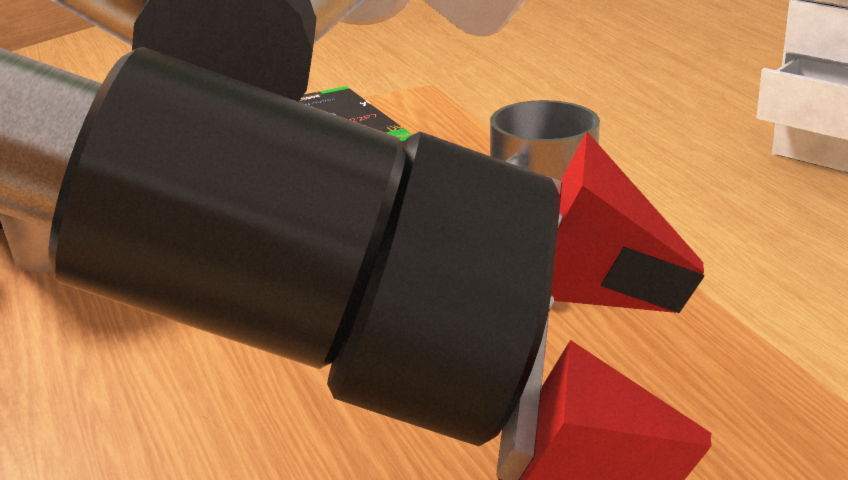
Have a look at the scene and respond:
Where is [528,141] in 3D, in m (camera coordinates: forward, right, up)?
(0.712, 0.063, 0.059)

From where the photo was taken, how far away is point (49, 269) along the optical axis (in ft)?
2.42

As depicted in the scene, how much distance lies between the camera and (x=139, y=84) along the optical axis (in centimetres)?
29.6

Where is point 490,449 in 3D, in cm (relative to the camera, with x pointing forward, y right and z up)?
(56.8, 3.2, -10.0)

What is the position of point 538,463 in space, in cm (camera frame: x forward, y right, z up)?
(28.3, 2.7, -5.3)

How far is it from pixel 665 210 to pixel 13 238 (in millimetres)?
1924

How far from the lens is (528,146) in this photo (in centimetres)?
71.4

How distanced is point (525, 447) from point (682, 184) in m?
2.39

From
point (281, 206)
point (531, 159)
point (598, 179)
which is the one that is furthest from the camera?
point (531, 159)

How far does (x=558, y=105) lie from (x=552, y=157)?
6.4 centimetres

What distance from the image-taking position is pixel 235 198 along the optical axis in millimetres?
291

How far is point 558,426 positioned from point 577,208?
0.289 ft

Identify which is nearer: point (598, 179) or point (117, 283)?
point (117, 283)

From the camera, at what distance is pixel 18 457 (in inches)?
22.56

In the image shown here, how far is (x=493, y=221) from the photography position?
0.31 m

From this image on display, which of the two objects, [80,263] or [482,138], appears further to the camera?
[482,138]

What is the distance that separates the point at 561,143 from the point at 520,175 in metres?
0.39

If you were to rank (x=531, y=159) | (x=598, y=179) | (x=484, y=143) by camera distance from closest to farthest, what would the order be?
(x=598, y=179) < (x=531, y=159) < (x=484, y=143)

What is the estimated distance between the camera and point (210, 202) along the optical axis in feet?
0.95

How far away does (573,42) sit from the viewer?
3501 mm

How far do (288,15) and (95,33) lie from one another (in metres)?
3.55

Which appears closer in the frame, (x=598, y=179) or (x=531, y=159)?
(x=598, y=179)

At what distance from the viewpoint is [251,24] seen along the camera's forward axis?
36.0 centimetres
